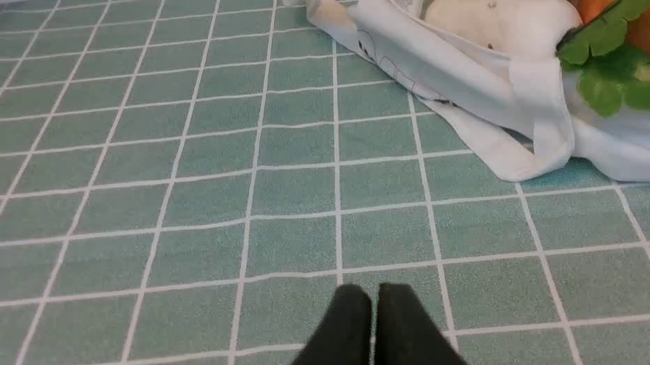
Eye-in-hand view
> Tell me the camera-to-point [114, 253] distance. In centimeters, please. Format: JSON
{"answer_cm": 32.4}
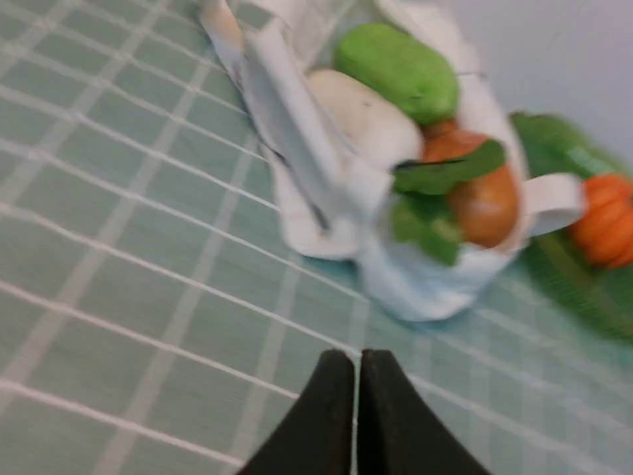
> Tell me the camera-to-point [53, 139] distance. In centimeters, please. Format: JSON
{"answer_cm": 30.1}
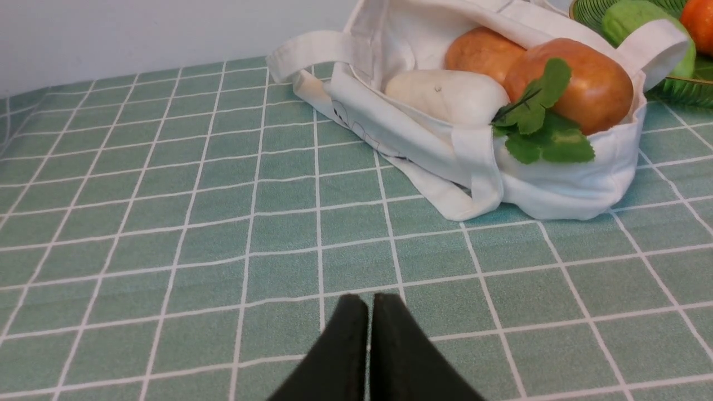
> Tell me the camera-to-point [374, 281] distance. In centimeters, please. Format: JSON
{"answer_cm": 30.5}
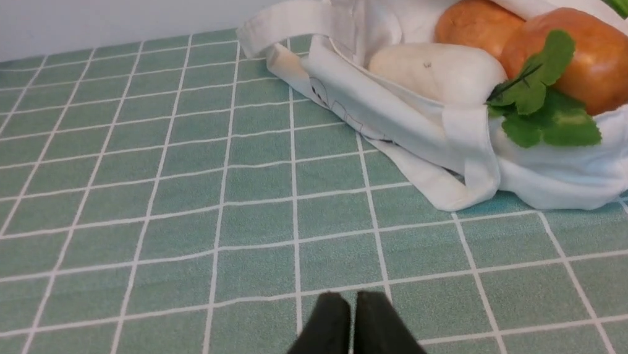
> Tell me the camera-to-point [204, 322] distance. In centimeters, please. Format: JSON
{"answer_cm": 29.1}
